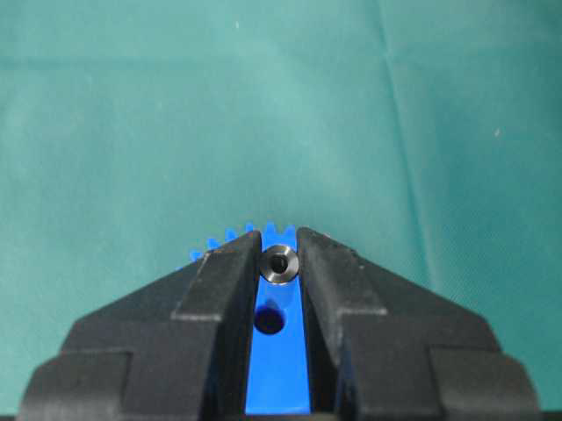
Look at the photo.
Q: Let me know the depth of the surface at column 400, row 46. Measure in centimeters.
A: It's 26.2 cm away.
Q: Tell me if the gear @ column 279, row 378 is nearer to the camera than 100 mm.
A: No
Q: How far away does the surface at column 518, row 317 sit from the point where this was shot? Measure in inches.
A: Close to 8.9 in.
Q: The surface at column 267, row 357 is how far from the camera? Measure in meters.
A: Maybe 0.210 m.
